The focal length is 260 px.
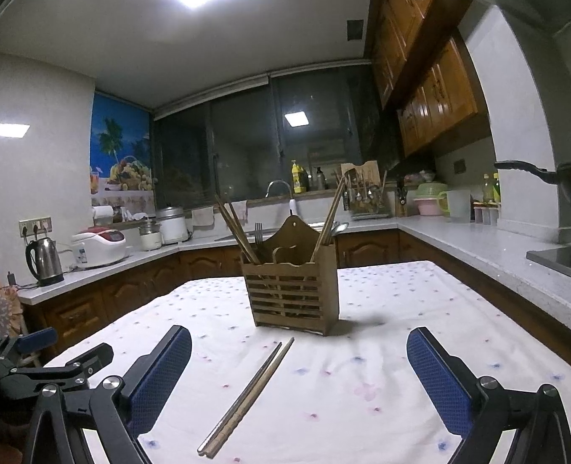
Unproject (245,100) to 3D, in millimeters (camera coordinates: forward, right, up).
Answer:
(2221, -383, 1255)

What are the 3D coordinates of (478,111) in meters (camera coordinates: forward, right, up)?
(0.693, 0.710, 0.474)

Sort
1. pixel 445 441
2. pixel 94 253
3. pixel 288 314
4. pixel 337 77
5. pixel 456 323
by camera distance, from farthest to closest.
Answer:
pixel 337 77, pixel 94 253, pixel 288 314, pixel 456 323, pixel 445 441

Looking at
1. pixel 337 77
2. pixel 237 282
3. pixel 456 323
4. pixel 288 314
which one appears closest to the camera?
pixel 456 323

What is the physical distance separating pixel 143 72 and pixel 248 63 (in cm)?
91.5

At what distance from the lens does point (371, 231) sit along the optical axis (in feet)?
4.557

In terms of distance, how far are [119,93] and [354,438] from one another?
2739mm

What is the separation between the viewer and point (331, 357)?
30.2 cm

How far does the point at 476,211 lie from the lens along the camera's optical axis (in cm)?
93.9

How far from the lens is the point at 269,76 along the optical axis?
2.104 m

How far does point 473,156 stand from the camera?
1221mm

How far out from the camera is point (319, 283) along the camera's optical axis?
14.35 inches

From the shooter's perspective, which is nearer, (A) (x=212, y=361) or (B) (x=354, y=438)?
(B) (x=354, y=438)

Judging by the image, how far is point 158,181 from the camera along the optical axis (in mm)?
2421

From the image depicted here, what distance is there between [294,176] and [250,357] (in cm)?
175.3

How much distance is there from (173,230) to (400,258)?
163.6 centimetres

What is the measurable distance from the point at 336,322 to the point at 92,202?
203.1 centimetres

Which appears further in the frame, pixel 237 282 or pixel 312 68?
pixel 312 68

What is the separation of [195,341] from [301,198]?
1.671 meters

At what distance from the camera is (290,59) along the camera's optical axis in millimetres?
1914

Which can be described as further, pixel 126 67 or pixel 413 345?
pixel 126 67

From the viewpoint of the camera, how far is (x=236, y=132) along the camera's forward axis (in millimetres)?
2273

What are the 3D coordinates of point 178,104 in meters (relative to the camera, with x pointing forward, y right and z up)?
(2.309, -1.117, 1.344)
